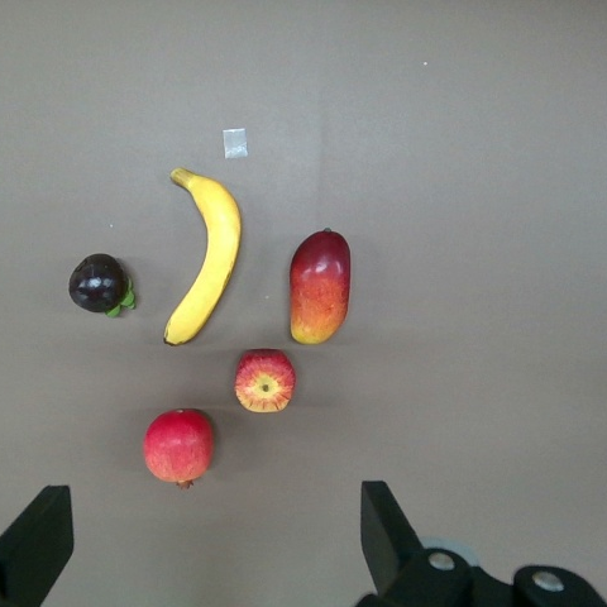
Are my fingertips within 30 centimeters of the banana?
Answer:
no
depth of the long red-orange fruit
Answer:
48.9 centimeters
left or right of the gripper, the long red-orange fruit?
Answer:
right
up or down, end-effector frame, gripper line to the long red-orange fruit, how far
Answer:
up: 8.0 centimeters
